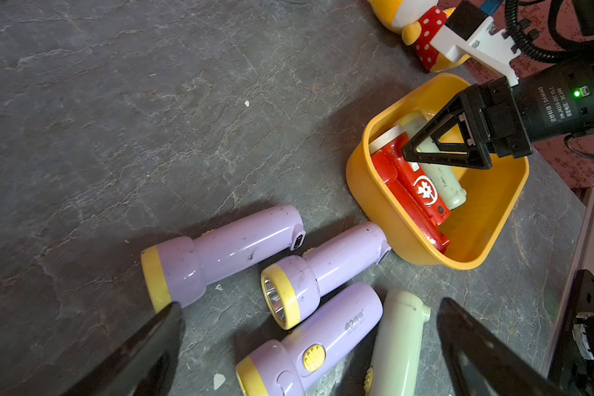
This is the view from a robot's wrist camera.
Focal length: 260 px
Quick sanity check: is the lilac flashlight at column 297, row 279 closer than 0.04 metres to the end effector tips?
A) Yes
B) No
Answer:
B
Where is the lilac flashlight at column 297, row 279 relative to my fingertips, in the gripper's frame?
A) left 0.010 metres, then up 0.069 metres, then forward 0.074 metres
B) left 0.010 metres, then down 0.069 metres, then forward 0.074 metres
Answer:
B
